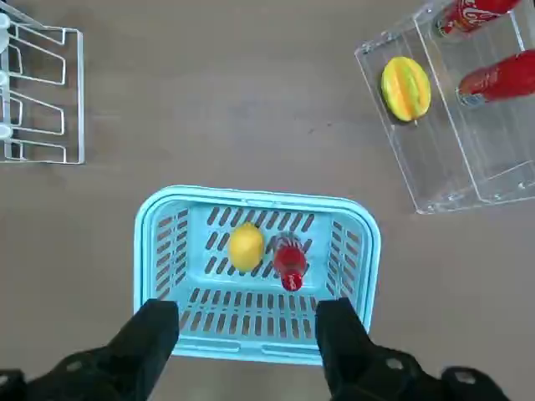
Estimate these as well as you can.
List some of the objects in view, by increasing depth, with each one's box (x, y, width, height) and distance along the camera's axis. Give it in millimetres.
- red soda bottle: [456, 49, 79, 57]; 381 mm
- red soda bottle: [273, 232, 34, 60]; 453 mm
- yellow lemon: [381, 57, 50, 64]; 505 mm
- yellow lemon: [228, 222, 36, 50]; 545 mm
- blue plastic basket: [134, 186, 246, 178]; 552 mm
- white wire rack: [0, 3, 84, 161]; 568 mm

